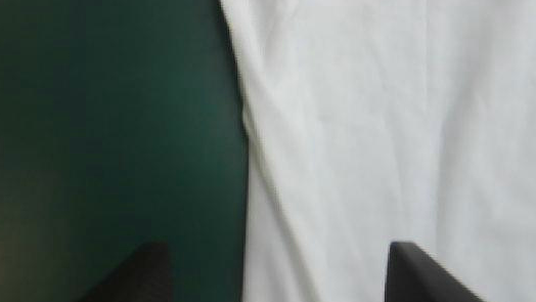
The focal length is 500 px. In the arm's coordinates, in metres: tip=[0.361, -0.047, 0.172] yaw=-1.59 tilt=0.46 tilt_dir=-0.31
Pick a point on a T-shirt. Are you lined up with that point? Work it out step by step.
T-shirt: pixel (423, 62)
Going straight down, the gripper lands at: (252, 238)
Offset right in the picture ~ 0.080 m
Offset up in the picture ~ 0.076 m
Picture right, in the arm's axes = (cos(yaw), sin(yaw)) = (cos(-1.59), sin(-1.59)) = (-0.019, -1.000)
Picture up, in the arm's axes = (-sin(yaw), cos(yaw)) = (1.000, -0.019)
Move = offset right * picture right + offset up * picture up = 0.080 * (-0.019, -1.000) + 0.076 * (1.000, -0.019) = (0.074, -0.081) m
New position = tip + move = (0.361, -0.047) + (0.074, -0.081) = (0.435, -0.128) m
Length of the move = sqrt(0.074**2 + (-0.081)**2) = 0.110 m
Lined up (within 0.02 m)? 0.110 >= 0.02, so no
